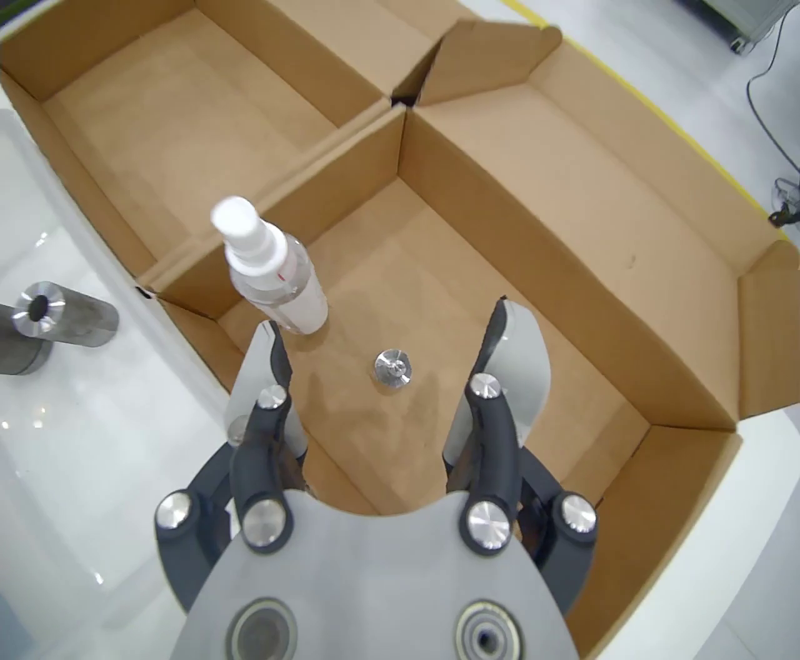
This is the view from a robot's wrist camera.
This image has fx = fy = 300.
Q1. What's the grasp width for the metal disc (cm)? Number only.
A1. 2.8

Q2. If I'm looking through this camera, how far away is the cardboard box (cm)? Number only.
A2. 22.2

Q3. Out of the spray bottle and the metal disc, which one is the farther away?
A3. metal disc

